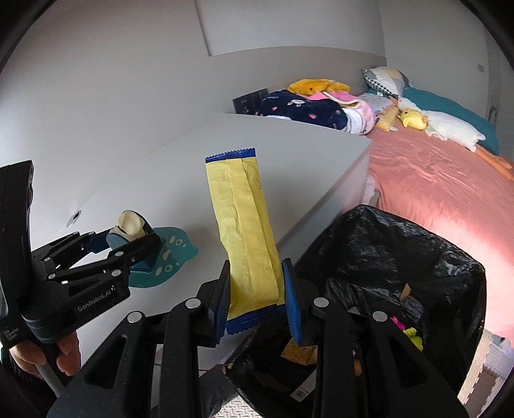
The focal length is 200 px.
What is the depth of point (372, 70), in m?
1.150
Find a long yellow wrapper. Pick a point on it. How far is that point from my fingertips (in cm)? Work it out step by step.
Where the fingertips would meet: pixel (260, 271), depth ≈ 12.9 cm
Long yellow wrapper: pixel (234, 182), depth ≈ 14.7 cm
Forward = object depth - fingertip depth = 14.7 - 12.9 = 1.8 cm
Right of the fingertips ≈ -1.9 cm
Down from the fingertips ≈ -6.3 cm
Total distance = √(forward² + right² + down²) = √(1.8² + (-1.9)² + (-6.3)²) = 6.8 cm
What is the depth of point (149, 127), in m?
0.461
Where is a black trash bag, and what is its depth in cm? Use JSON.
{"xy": [361, 261], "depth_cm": 36.3}
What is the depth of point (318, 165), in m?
0.289
